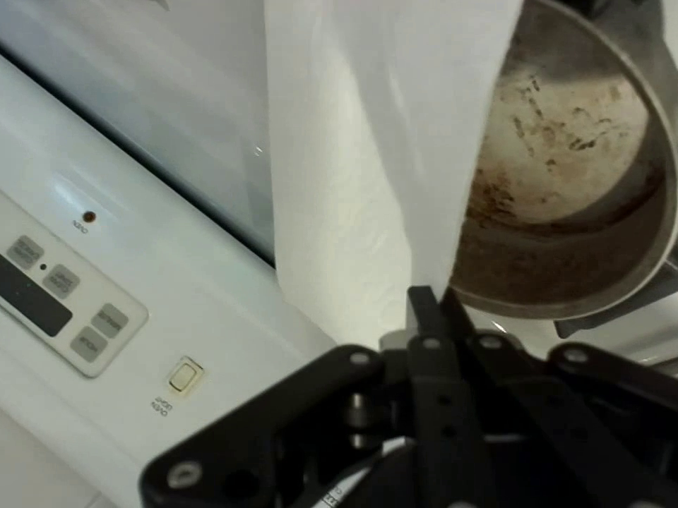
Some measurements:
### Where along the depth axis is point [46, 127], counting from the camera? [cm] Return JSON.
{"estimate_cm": 35.1}

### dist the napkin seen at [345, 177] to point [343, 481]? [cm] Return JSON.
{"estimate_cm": 10.2}

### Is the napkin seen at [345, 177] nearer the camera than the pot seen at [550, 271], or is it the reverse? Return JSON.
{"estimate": "napkin"}

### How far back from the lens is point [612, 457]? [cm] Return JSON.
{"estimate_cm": 8.0}

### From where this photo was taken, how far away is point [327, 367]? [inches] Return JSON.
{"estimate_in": 4.5}

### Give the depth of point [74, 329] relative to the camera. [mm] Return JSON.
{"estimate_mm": 325}

